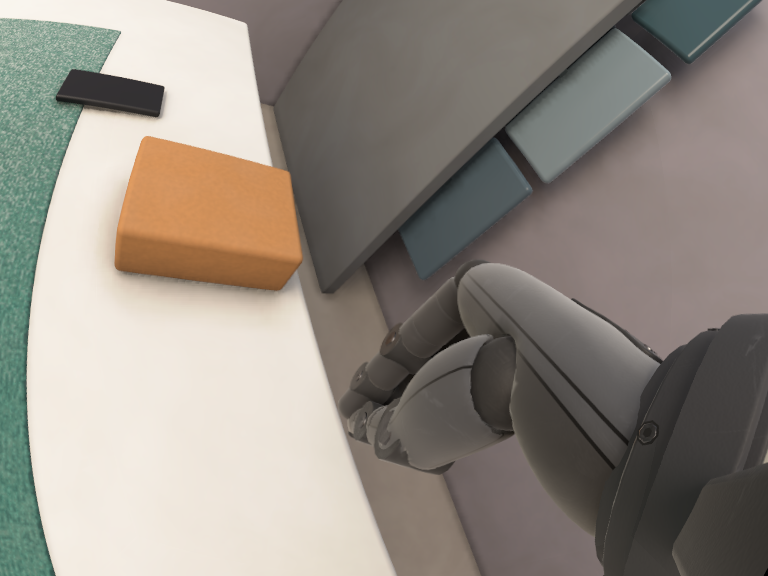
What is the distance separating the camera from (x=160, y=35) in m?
0.438

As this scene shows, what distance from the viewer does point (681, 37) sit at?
522mm

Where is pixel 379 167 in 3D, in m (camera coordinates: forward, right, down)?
(1.164, -0.015, -0.397)

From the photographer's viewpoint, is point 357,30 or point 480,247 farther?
point 357,30

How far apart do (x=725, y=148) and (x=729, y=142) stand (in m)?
0.022

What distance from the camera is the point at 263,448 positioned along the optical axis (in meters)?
0.253

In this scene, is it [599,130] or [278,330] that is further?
[599,130]

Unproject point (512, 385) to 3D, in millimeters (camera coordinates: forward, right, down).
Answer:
(78, 29, 22)

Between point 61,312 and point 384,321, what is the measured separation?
135.8 centimetres

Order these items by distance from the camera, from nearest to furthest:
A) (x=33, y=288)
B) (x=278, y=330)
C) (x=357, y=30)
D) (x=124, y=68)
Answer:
1. (x=33, y=288)
2. (x=278, y=330)
3. (x=124, y=68)
4. (x=357, y=30)

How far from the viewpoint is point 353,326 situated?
1410 mm

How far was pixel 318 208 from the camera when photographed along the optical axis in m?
1.434

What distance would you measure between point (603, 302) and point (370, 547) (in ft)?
2.938

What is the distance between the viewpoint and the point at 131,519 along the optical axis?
16.4 centimetres

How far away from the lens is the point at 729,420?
0.030 m

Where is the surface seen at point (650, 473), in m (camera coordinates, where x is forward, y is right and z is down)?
(0.039, 0.039, 0.027)

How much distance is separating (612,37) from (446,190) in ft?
2.229

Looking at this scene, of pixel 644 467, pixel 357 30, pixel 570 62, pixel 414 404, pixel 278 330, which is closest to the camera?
pixel 644 467

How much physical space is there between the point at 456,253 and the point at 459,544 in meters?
1.065

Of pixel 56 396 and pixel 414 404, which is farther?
pixel 56 396

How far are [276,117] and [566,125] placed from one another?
1.586 m

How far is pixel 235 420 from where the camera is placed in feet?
0.826

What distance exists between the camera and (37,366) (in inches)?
6.68
